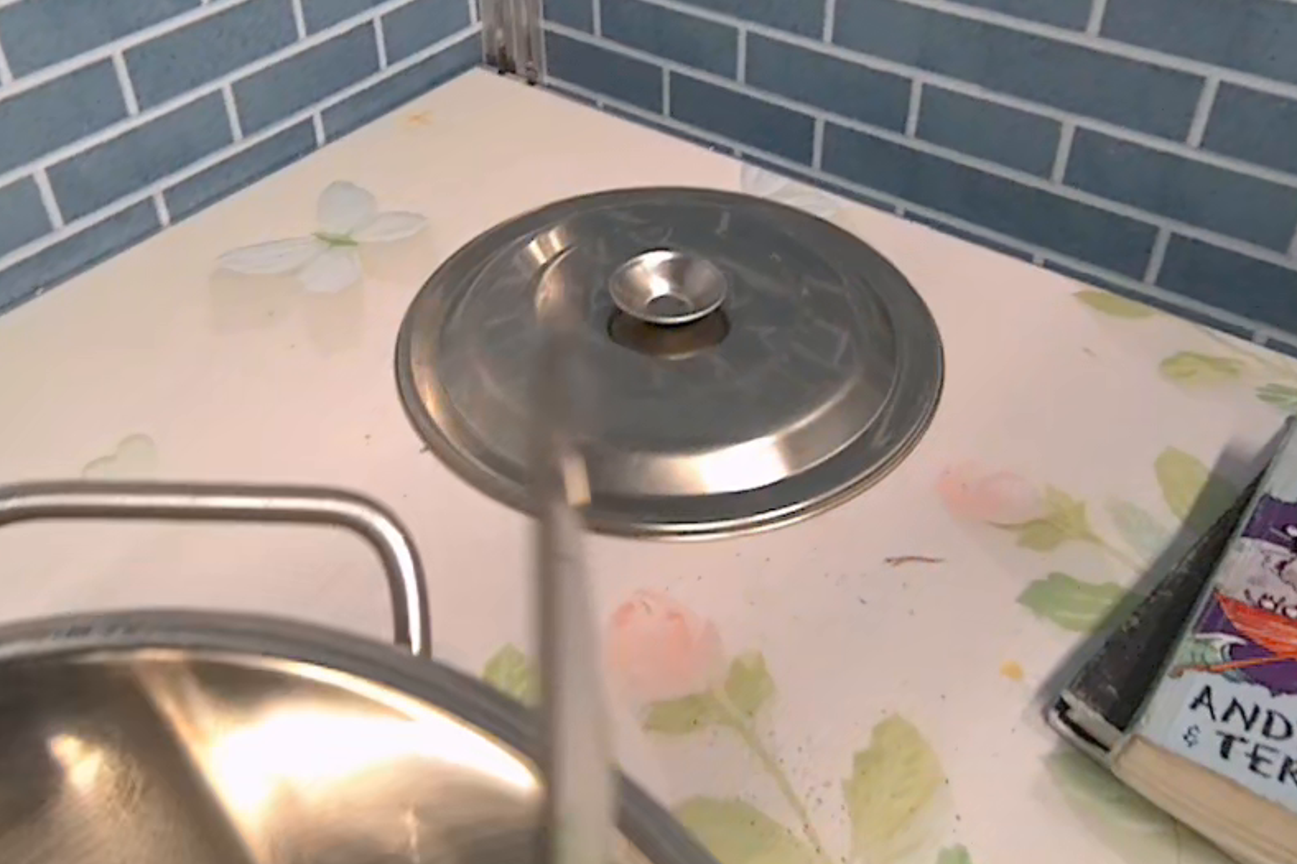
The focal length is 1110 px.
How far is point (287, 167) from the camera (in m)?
0.672
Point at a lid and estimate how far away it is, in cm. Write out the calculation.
Pixel: (756, 362)
Endpoints: (397, 362), (940, 362)
Size in pixels = 940 - 397 = 543 px
Actual size ~ 25.4 cm
Depth = focal length * actual size / size in pixels = 1110 * 25.4 / 543 = 51.9 cm
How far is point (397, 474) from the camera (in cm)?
47.7
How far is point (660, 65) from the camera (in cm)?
74.8
